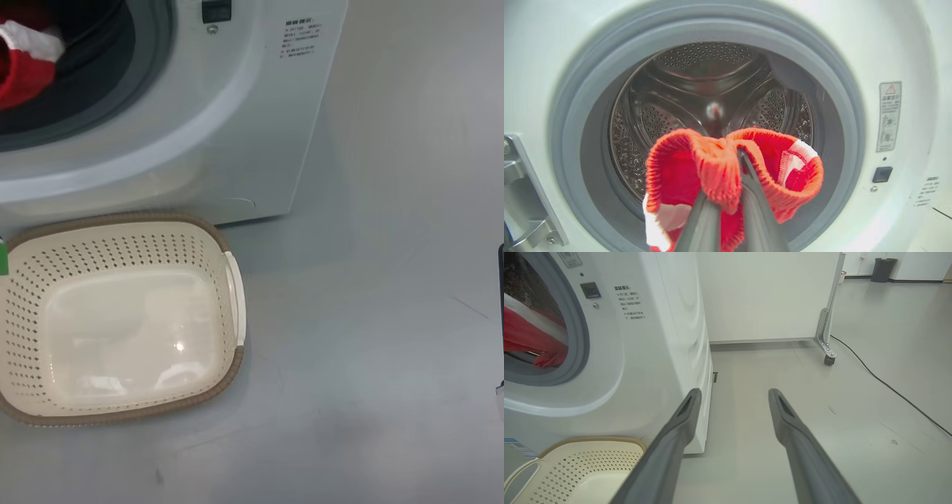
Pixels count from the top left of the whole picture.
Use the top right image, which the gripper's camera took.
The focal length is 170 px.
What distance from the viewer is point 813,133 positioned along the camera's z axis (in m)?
0.20

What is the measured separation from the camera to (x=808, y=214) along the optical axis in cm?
21.9

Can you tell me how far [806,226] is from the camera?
22.2cm

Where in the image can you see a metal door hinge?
(525, 196)

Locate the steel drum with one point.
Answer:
[714, 80]

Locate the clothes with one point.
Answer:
(685, 175)

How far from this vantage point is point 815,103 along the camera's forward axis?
0.599ft
